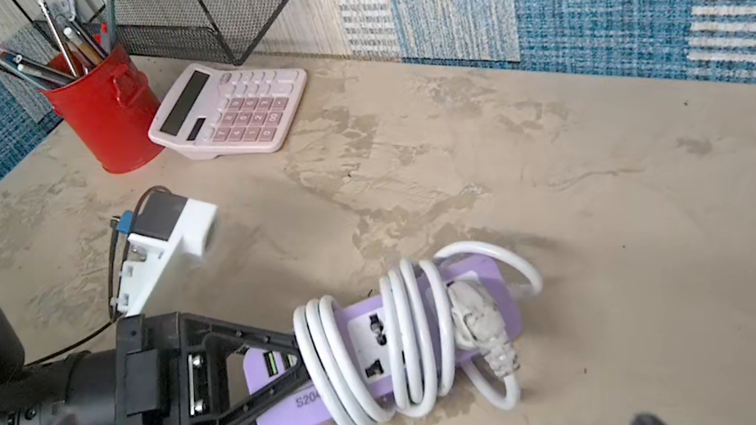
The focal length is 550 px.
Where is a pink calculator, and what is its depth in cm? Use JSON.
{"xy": [225, 111], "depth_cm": 59.6}
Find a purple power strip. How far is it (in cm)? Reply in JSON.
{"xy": [296, 415], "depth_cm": 30.0}
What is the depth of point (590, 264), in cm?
36.9
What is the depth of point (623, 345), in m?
0.328
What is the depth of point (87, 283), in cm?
51.6
